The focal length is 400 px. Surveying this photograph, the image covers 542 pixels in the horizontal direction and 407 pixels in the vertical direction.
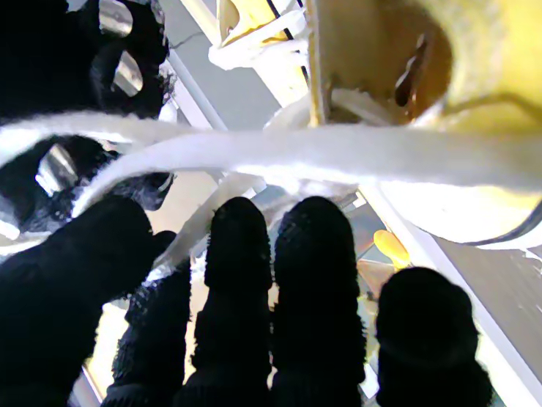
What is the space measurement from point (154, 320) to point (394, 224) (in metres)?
0.438

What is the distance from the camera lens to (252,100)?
0.585m

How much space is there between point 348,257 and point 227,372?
3.9 cm

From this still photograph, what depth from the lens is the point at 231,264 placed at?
0.329 ft

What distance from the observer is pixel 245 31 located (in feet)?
0.999

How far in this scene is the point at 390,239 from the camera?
1.676 ft

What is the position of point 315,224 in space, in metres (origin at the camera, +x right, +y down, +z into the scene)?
(0.010, 0.005, 0.098)

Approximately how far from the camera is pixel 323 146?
0.072m

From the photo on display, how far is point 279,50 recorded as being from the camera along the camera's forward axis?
308 millimetres

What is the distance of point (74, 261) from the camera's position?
68 millimetres

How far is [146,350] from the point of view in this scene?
103 millimetres

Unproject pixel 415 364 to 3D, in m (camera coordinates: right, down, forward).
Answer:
(0.028, 0.032, 0.083)

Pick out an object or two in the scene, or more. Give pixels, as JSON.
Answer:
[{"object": "lace", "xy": [357, 155]}]

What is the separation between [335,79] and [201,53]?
584mm
